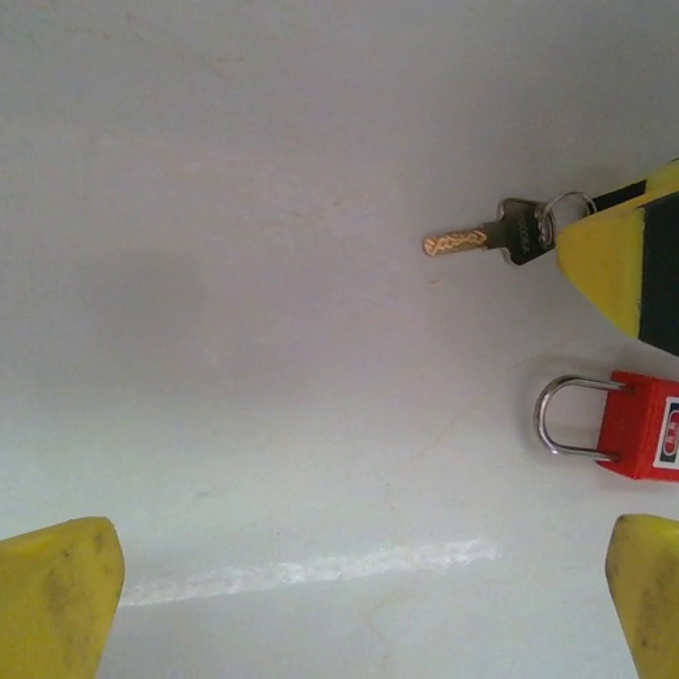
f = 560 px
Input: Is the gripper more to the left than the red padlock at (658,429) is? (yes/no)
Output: yes
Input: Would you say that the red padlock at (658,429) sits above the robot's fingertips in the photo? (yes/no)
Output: Yes.
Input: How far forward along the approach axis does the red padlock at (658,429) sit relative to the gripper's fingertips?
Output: Depth-wise, along the approach, the red padlock at (658,429) lies in front of the fingers by 0.102 m.
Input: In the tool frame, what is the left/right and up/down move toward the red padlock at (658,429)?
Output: The sideways and vertical offset from the gripper's axis to the red padlock at (658,429) is 0.110 m right and 0.047 m down.
